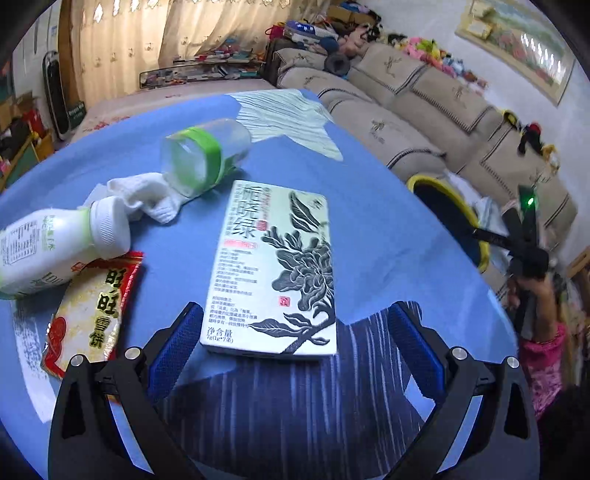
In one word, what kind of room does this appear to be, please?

Lounge

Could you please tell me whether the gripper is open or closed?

It is open.

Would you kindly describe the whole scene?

A table with a blue covering holds a pale box printed with a dark flower, a white bottle, a clear container with a green band, a white cloth and a red and yellow packet. The black gripper reaches in from the bottom of the view. Behind the table are a beige sofa topped with stuffed toys, a curtained window and a person on the right holding a black device with a green light.

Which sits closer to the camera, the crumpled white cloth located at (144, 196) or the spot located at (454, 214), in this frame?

the crumpled white cloth

